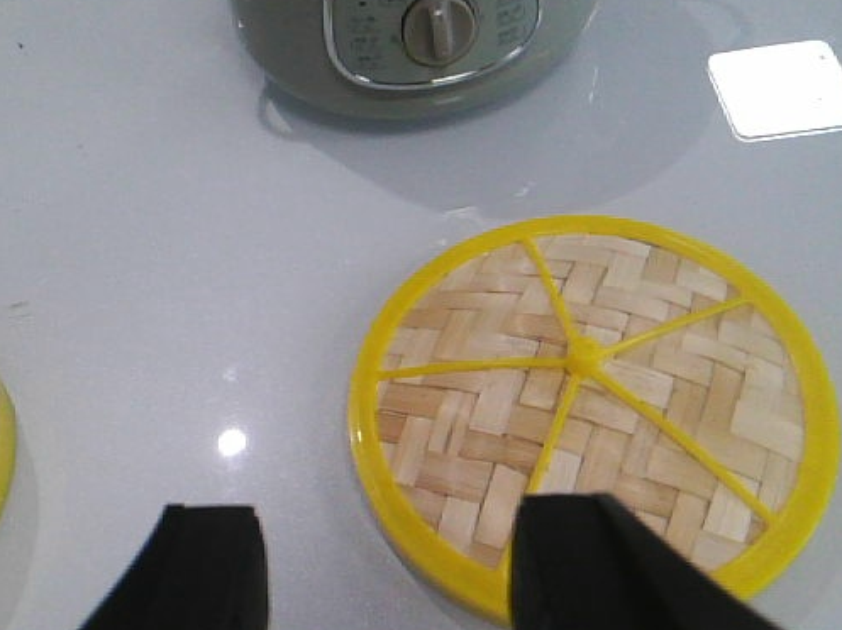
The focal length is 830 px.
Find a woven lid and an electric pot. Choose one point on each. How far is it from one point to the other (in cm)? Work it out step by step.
Woven lid: pixel (593, 405), depth ≈ 36.7 cm
Electric pot: pixel (410, 24), depth ≈ 45.0 cm
Gap in the image plane ≈ 21.2 cm
Depth gap = 45.0 - 36.7 = 8.3 cm
Total distance = sqrt(gap in the image plane^2 + depth gap^2) = sqrt(21.2^2 + 8.3^2) = 22.8 cm
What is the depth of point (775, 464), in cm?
35.6
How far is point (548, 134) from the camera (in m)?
0.522
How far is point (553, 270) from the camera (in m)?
0.423
